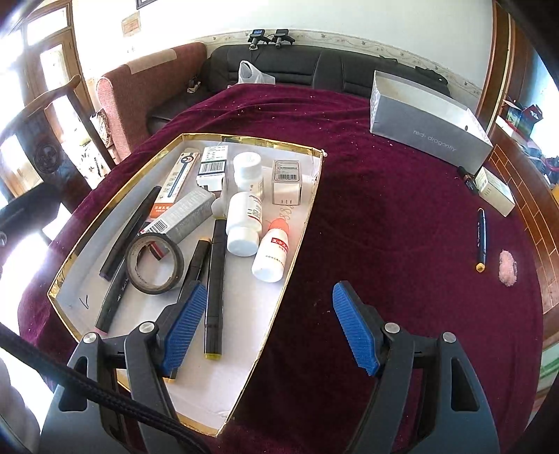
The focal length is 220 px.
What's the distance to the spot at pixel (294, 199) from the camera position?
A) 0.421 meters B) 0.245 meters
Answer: B)
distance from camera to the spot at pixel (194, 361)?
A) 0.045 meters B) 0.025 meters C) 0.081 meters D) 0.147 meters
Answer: D)
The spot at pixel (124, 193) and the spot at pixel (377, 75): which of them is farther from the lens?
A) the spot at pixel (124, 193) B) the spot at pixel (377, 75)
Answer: B)
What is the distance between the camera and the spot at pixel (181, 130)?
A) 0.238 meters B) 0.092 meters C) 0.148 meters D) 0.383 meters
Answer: D)
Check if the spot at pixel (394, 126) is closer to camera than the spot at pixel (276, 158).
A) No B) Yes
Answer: A)
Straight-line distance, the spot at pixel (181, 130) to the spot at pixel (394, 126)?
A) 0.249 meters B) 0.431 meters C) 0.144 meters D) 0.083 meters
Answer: B)
